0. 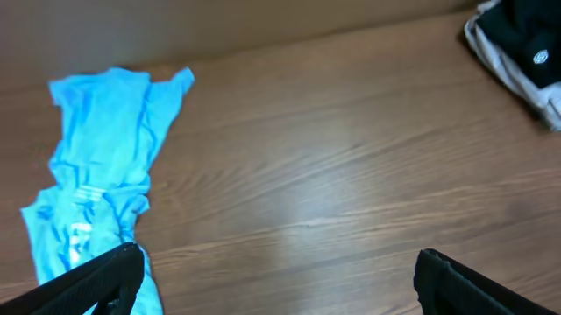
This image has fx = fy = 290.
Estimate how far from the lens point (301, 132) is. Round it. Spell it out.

fifty-five centimetres

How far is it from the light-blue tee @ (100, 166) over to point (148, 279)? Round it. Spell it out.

twenty-two centimetres

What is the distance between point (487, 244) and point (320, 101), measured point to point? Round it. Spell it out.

thirty-nine centimetres

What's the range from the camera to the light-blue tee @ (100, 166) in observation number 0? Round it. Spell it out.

fifty-two centimetres

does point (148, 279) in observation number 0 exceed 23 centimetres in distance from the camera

yes

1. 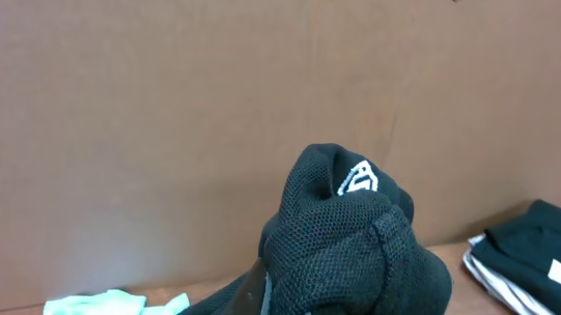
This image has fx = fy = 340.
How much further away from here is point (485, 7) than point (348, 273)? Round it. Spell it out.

thirty-three centimetres

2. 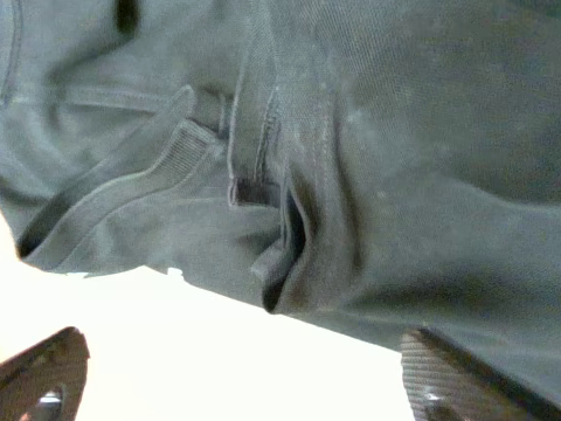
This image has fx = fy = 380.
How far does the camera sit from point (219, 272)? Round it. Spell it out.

twenty-one centimetres

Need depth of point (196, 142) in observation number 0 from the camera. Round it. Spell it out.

fifty-five centimetres

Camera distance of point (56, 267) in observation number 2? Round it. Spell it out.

nineteen centimetres

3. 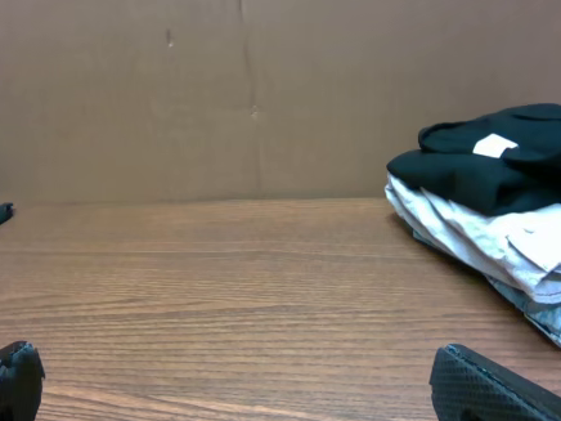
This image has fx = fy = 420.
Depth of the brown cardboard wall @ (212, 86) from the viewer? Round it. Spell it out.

fifty-eight centimetres

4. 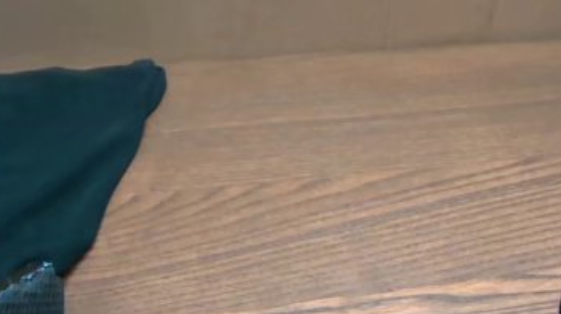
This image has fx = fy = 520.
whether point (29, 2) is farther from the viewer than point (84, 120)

yes

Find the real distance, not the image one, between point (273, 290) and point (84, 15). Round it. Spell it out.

forty centimetres

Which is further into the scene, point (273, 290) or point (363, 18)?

point (363, 18)

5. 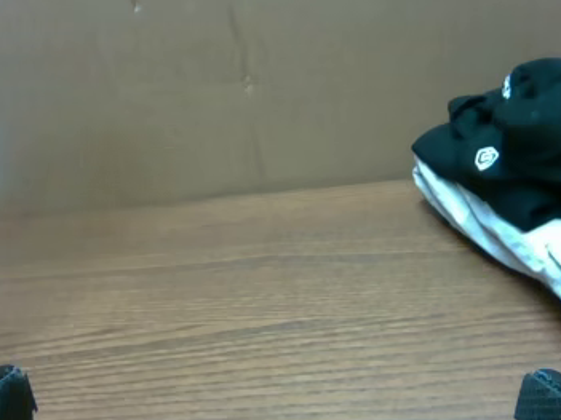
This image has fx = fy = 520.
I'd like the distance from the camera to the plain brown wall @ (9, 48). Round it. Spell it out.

fifty-nine centimetres

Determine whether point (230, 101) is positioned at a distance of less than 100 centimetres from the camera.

yes

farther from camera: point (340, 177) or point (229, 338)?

point (340, 177)

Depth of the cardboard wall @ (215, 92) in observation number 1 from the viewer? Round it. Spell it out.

forty-two centimetres

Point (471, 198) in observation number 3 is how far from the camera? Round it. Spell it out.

forty centimetres

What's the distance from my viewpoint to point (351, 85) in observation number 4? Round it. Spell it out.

fifty-five centimetres

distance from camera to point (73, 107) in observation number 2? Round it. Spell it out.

seventeen centimetres

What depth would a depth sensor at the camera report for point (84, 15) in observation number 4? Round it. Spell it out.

fifty-six centimetres

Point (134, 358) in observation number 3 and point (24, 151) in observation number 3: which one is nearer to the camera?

point (134, 358) in observation number 3

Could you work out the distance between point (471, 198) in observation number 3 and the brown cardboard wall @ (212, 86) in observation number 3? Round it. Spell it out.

thirty-six centimetres

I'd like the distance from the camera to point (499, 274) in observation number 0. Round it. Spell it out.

forty-eight centimetres

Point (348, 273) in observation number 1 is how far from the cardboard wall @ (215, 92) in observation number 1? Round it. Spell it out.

thirty-six centimetres

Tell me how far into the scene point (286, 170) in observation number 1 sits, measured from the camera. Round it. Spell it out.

fifty-three centimetres

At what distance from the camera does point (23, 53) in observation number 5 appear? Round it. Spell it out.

fifty-nine centimetres

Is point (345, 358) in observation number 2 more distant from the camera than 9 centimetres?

yes

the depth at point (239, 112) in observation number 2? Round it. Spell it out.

fifteen centimetres

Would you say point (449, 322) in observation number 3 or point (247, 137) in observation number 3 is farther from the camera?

point (247, 137) in observation number 3

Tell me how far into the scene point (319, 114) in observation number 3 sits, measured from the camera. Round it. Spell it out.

fifty-nine centimetres

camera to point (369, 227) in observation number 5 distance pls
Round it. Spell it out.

fifty-three centimetres

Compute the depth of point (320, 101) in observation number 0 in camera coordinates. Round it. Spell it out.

fifty-seven centimetres

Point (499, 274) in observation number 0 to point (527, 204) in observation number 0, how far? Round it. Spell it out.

fourteen centimetres

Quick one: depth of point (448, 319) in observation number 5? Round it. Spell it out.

thirty-nine centimetres

